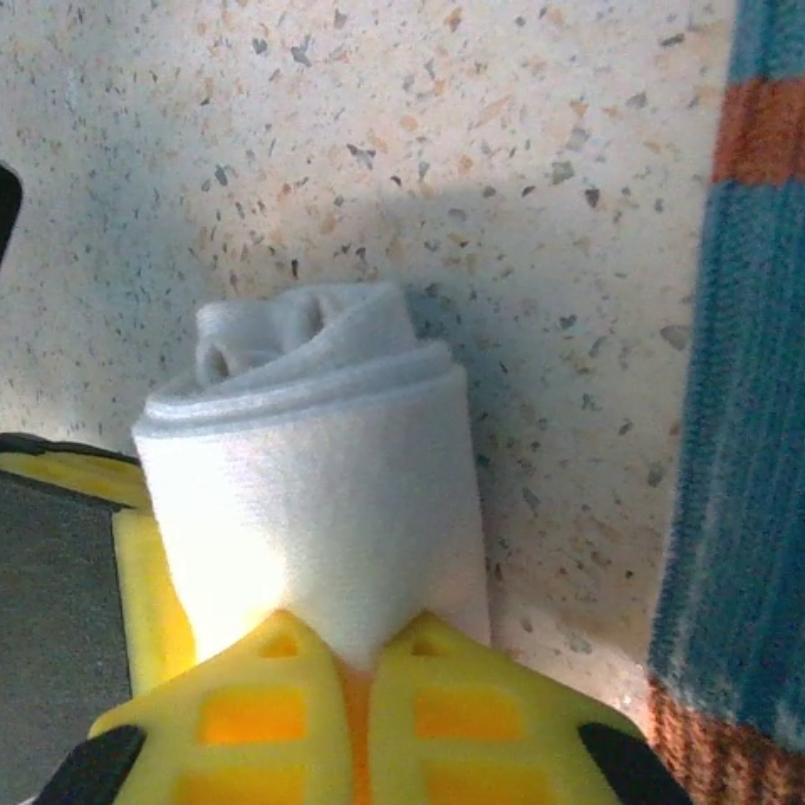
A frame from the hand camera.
Viewed through the wrist-mounted camera, the white sock at [314, 485] is displaced vertically from the gripper's boresight by 1 inch up.
Depth aside, aligning with the flat teal sock at [785, 368] needs a move of 2 inches to the right and 2 inches up.
The estimated depth of the white sock at [314, 485] from the camera is 3 inches.
